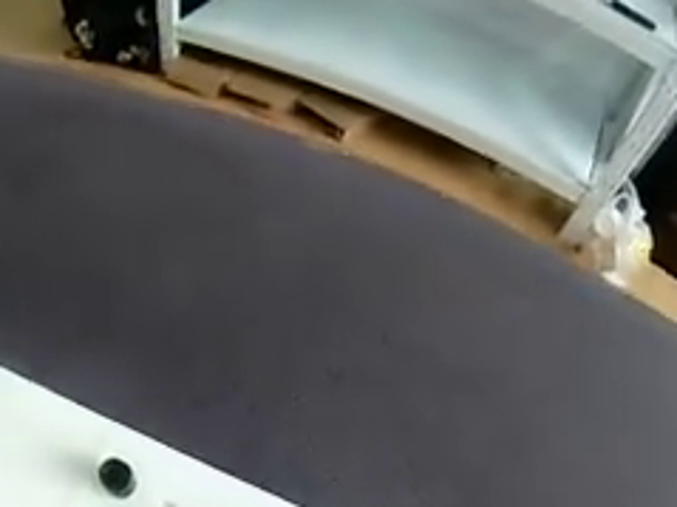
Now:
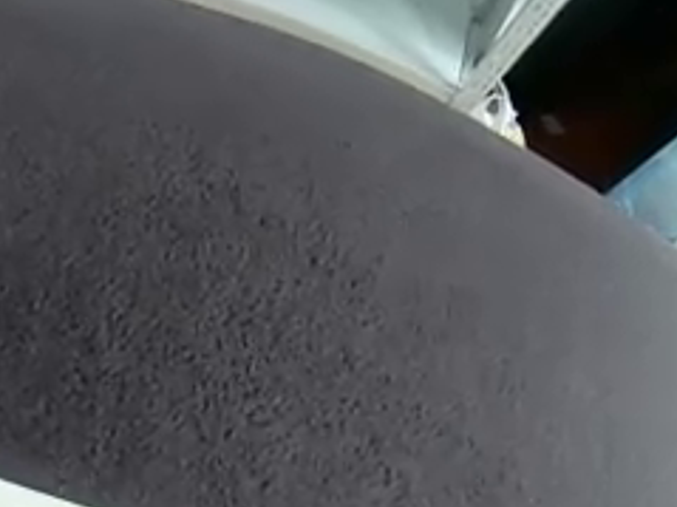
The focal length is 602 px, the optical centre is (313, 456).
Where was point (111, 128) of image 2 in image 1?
[260, 238]
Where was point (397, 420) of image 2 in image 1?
[431, 448]
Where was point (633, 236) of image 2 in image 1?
[657, 329]
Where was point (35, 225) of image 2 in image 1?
[206, 298]
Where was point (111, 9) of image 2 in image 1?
[262, 143]
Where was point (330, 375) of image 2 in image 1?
[388, 414]
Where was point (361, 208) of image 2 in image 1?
[426, 304]
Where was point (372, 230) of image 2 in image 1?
[432, 320]
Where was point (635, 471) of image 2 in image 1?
out of view
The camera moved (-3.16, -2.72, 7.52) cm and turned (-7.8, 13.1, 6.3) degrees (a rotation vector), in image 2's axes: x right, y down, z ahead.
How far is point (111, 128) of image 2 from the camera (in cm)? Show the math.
Same point in image 1: (260, 238)
Lens distortion: too large to triangulate
Depth by eye ≈ 15.0 cm
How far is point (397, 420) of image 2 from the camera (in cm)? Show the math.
Same point in image 1: (431, 448)
Lens distortion: small
With the camera's turn undone = (431, 448) rotated by (7.8, -13.1, -6.3) degrees = (286, 361)
Parallax in x = 286 - 397 = -111 px
Pixels from centre = 286 - 313 = -27 px
Depth = (focal length · move right - pixels from centre · move ahead) / parallax = (602 · (-3.16) - (-27) · 7.52) / (-111) = (-1902.32 - (-203.04)) / (-111) = -1699.28 / (-111) = 15.3 cm
